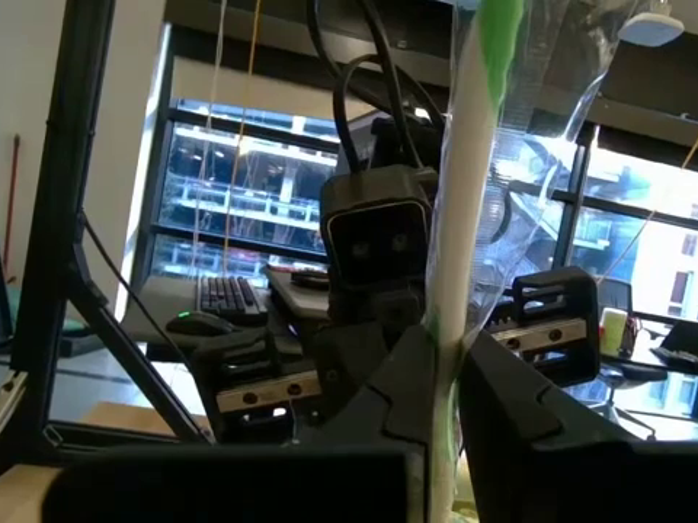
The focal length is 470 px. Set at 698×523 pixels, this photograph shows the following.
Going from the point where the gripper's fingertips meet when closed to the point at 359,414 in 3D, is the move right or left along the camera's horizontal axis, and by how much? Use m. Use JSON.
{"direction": "left", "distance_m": 0.022}

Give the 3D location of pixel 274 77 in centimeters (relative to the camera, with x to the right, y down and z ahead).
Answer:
(-53.0, -133.7, 348.8)

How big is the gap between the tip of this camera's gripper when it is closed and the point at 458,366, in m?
0.02

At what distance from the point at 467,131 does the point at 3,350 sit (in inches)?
136.52

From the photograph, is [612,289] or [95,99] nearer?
[95,99]

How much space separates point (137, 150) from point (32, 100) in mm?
622

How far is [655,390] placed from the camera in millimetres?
3474

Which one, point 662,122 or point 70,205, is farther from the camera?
point 662,122

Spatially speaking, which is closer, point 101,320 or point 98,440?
point 101,320

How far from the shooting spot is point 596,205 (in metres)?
3.39

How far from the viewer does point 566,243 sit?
343.8cm

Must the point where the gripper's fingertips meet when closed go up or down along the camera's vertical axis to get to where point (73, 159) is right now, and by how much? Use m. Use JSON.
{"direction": "up", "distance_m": 0.130}

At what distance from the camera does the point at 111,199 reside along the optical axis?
10.975 ft

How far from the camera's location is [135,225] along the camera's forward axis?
354.8cm

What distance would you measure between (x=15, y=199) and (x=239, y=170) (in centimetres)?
137.6

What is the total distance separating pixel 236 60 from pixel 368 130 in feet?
11.82

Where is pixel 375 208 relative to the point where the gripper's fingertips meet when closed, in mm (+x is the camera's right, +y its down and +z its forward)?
(-11, -42, 100)

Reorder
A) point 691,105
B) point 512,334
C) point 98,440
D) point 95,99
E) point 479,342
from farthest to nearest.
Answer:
point 691,105
point 98,440
point 95,99
point 512,334
point 479,342

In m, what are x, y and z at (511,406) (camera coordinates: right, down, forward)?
(0.023, 0.020, 0.064)

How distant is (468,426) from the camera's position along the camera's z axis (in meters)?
0.08

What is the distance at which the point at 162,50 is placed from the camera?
345.6 centimetres

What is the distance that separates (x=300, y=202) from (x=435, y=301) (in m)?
3.56

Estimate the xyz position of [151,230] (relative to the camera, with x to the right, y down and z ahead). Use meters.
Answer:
(-1.441, -0.233, 3.666)

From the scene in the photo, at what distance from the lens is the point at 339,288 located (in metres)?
0.23

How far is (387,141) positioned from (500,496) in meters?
0.22

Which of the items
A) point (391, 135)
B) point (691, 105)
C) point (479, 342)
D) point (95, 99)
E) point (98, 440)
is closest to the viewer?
point (479, 342)

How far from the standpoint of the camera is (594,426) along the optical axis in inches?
2.26
